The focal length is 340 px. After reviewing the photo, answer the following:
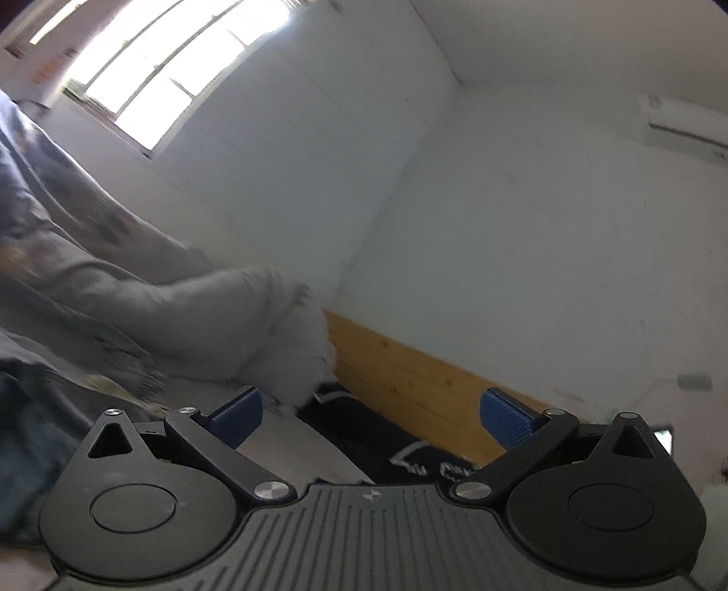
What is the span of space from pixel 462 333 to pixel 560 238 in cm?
55.7

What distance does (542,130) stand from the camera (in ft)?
4.685

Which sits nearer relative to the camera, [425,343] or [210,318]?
[210,318]

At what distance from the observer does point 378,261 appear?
1.671 meters

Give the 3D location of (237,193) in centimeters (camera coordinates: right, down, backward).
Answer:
(-55.2, -48.3, -124.4)

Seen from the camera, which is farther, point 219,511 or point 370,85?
point 370,85

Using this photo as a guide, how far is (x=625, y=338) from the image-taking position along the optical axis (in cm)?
92.7

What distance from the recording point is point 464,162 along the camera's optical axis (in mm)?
1627

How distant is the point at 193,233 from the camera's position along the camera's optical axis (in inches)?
45.36

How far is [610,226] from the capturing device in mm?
1079

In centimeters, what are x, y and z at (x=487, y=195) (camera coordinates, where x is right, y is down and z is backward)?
(52.5, -54.8, -146.8)

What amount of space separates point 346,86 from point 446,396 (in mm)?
1516

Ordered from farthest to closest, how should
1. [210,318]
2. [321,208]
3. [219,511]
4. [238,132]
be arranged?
[321,208] > [238,132] > [210,318] > [219,511]

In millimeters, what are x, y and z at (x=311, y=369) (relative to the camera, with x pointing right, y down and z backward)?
(-188, 167, -1001)

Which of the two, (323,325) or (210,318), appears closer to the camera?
(210,318)

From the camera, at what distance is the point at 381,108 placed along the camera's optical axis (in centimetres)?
163.1

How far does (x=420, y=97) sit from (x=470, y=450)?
6.390 ft

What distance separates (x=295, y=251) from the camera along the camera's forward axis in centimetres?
152.0

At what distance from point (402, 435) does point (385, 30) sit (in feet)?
6.709

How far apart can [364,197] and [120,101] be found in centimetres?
129.3

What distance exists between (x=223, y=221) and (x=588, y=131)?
5.731 feet

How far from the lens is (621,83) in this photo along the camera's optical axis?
1124 millimetres

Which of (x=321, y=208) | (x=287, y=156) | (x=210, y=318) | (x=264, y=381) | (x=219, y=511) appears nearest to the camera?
(x=219, y=511)
